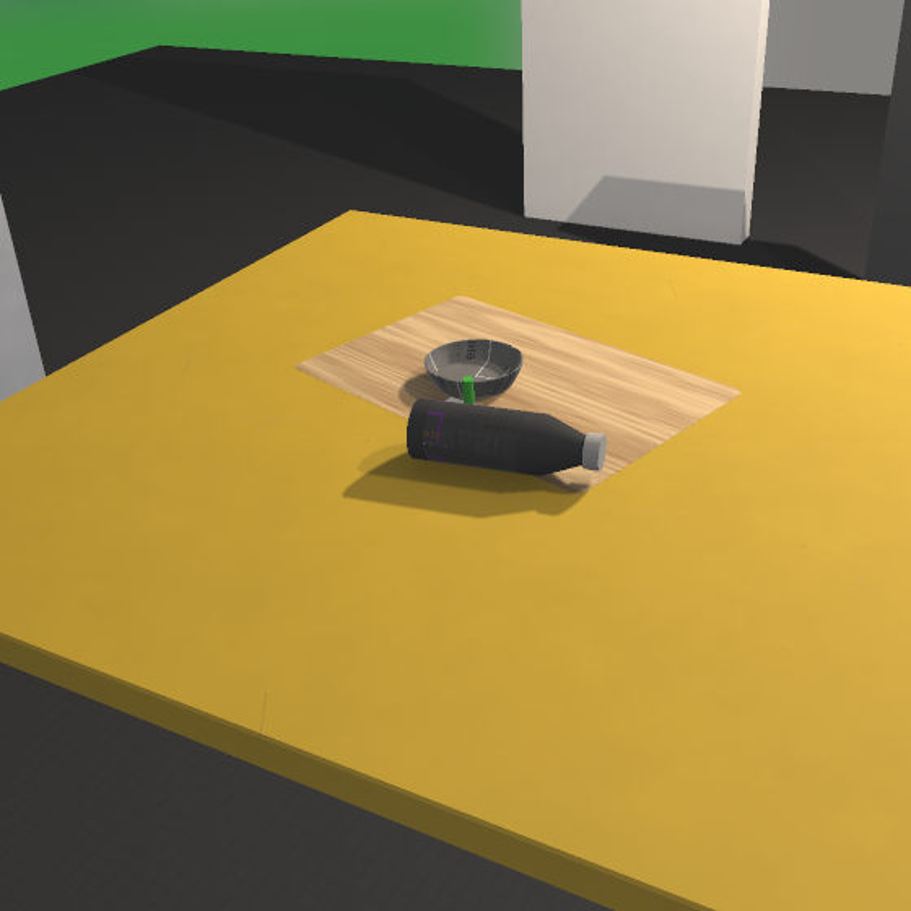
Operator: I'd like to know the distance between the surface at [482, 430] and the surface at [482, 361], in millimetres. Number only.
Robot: 212
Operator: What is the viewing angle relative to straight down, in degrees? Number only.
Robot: 60
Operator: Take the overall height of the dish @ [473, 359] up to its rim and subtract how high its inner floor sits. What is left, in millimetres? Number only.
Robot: 18
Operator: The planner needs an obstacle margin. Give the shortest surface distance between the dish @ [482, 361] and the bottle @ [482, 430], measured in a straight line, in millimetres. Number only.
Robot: 73
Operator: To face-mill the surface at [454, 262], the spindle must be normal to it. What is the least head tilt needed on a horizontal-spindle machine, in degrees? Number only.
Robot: 90
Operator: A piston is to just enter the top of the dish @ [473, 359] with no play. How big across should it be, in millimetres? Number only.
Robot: 91
